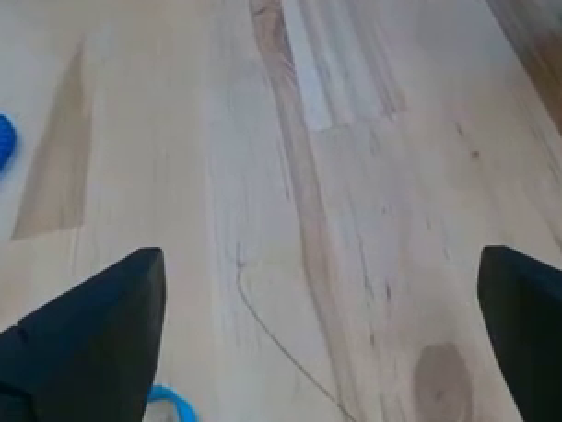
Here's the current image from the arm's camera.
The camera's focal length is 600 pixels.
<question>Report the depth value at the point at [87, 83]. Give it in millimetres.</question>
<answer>283 mm</answer>
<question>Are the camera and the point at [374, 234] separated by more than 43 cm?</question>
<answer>No</answer>
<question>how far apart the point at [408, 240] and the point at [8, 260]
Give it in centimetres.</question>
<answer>15.3 cm</answer>
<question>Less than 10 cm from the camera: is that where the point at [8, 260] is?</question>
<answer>No</answer>
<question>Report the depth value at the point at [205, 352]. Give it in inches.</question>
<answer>7.8 in</answer>
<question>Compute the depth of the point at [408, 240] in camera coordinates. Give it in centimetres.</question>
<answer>20.3 cm</answer>
